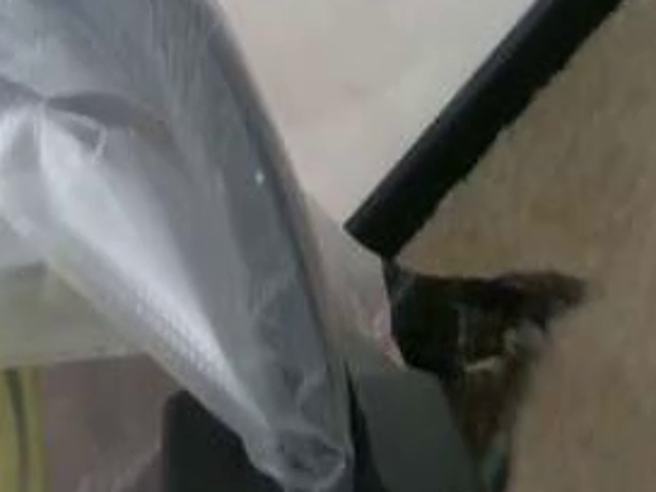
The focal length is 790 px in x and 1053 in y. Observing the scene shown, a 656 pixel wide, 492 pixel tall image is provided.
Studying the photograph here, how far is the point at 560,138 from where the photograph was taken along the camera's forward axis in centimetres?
58.6

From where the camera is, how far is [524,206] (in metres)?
0.577

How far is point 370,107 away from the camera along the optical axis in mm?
549

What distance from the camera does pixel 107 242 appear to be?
0.351ft

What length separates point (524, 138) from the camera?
1.968ft

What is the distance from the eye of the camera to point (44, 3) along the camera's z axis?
0.114 m

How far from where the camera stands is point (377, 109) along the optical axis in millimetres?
551

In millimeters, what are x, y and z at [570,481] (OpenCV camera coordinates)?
(143, 106, 485)

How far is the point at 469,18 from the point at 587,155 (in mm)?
107

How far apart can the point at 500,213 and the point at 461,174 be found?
0.041 m

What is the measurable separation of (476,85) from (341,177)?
107mm

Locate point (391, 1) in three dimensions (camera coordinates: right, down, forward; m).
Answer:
(0.038, -0.114, 0.521)

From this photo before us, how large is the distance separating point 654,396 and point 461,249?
155mm

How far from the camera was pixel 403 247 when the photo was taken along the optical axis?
0.611m

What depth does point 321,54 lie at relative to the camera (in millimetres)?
512

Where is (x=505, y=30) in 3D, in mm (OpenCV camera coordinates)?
(118, -109, 576)

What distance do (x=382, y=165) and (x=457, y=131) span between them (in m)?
0.059
